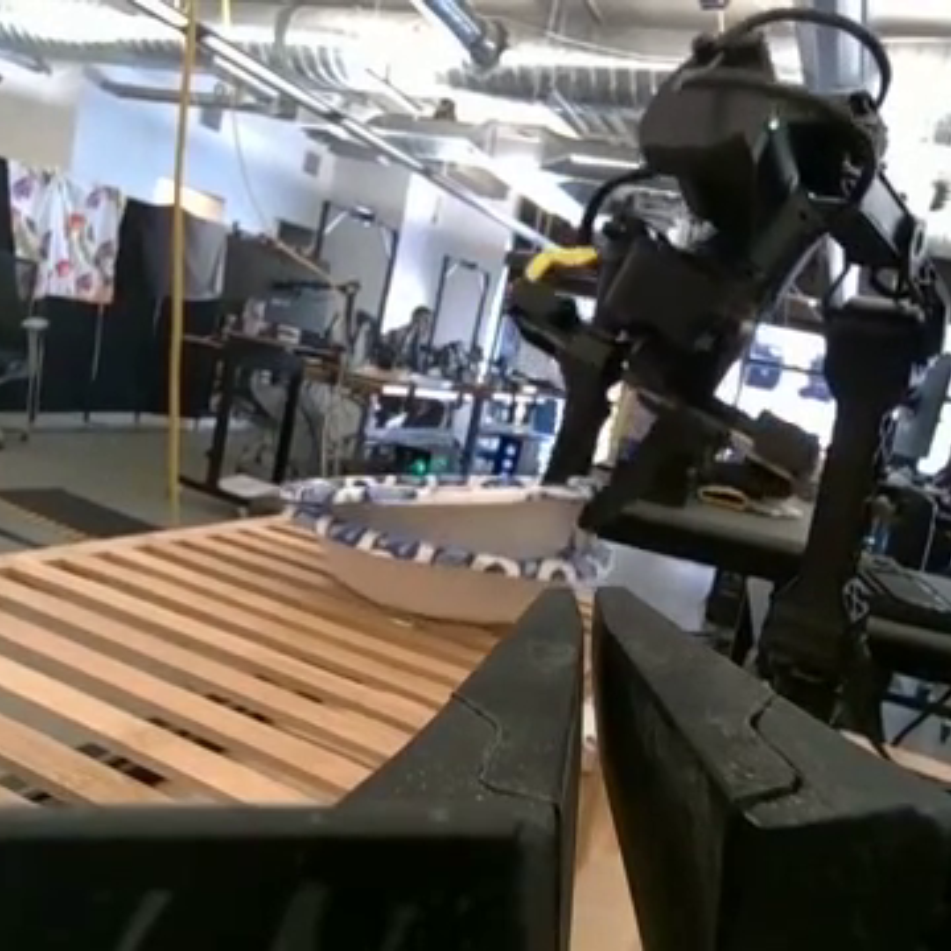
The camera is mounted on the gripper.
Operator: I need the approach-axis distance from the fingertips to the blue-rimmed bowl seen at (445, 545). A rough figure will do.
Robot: roughly 11 inches
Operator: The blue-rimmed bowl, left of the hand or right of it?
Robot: left
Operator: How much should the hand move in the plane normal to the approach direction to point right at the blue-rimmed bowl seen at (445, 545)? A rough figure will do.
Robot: left: 2 inches / down: 5 inches
